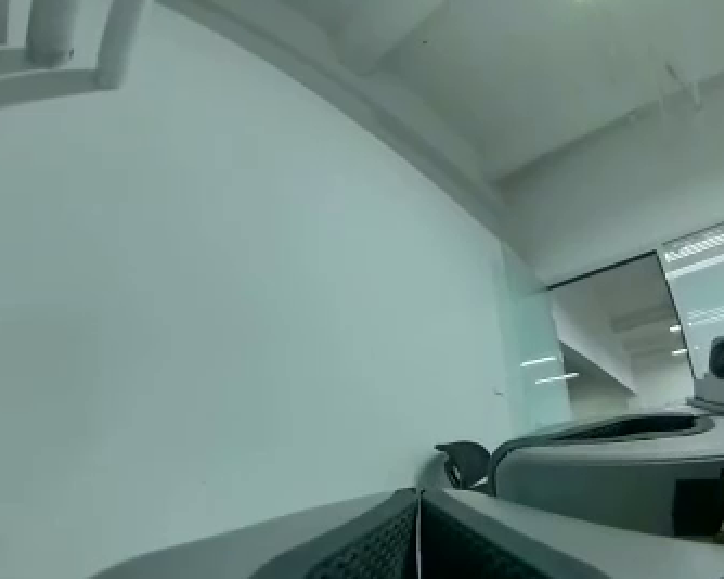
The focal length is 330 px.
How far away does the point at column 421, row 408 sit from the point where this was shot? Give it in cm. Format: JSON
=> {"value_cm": 111.6}
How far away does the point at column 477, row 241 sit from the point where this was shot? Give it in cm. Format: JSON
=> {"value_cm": 184.4}
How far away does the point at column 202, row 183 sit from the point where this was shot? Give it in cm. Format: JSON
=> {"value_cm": 93.5}
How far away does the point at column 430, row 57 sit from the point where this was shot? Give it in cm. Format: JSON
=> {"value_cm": 211.8}
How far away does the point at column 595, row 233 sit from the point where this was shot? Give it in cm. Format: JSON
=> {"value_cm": 206.2}
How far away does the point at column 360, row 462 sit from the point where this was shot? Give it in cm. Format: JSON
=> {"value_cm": 88.9}
